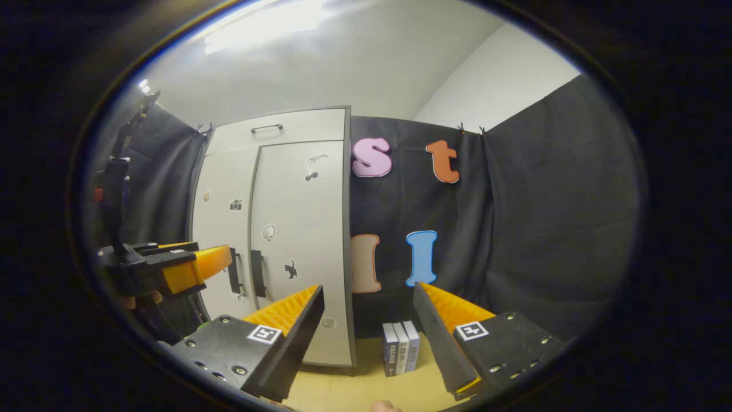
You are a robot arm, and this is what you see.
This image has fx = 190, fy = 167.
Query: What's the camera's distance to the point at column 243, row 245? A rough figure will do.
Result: 0.41 m
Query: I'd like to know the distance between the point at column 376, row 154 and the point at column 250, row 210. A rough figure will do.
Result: 0.64 m
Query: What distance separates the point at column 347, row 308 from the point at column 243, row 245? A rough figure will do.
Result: 0.34 m
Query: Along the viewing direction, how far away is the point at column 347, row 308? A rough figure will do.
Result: 0.41 m
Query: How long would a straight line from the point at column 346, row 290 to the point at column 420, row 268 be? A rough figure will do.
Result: 0.50 m
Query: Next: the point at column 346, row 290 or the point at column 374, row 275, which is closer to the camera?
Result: the point at column 346, row 290
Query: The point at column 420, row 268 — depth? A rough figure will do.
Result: 0.80 m
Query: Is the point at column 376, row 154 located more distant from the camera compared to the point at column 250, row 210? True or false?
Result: true
